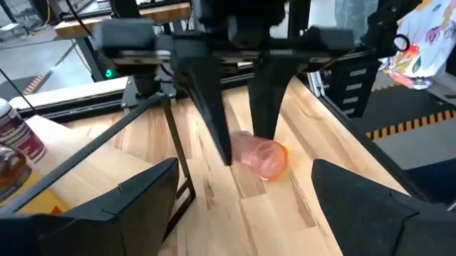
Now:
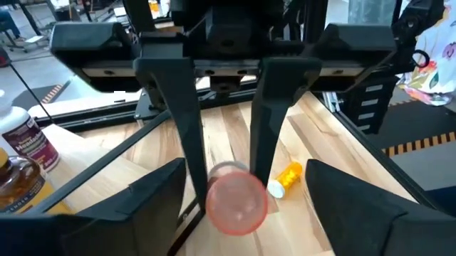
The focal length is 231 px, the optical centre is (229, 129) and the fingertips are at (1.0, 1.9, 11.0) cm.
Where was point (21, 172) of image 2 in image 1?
[7, 162]
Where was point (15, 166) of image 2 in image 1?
[1, 156]
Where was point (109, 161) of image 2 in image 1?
[95, 147]
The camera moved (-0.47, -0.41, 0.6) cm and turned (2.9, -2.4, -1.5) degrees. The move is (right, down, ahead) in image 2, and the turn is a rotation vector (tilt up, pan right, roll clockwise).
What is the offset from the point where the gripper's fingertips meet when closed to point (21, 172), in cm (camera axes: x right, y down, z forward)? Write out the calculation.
In image 1: (7, 162)
Lens distortion: small
Without the rotation = (7, 162) rotated by (-2.9, 2.4, 1.5) degrees = (22, 167)
Parallax in y = 167 − 172 = -5 px, too small to triangulate
Depth ≈ 21.6 cm
Right of the camera ≈ -19.7 cm
Down from the camera ≈ 4.1 cm
From the fingertips = (right, down, depth) − fingertips = (-19.7, 4.1, 21.6) − (1.0, 1.9, 11.0) = (-20.7, 2.2, 10.6) cm
Between the fingers? no
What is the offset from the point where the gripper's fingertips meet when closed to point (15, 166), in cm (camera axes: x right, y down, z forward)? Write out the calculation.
In image 1: (1, 156)
Lens distortion: small
Without the rotation = (1, 156) rotated by (-2.9, 2.4, 1.5) degrees = (17, 161)
Parallax in y = 161 − 166 = -5 px, too small to triangulate
Depth ≈ 21.6 cm
Right of the camera ≈ -20.3 cm
Down from the camera ≈ 3.5 cm
From the fingertips = (right, down, depth) − fingertips = (-20.3, 3.5, 21.6) − (1.0, 1.9, 11.0) = (-21.3, 1.6, 10.6) cm
Between the fingers? no
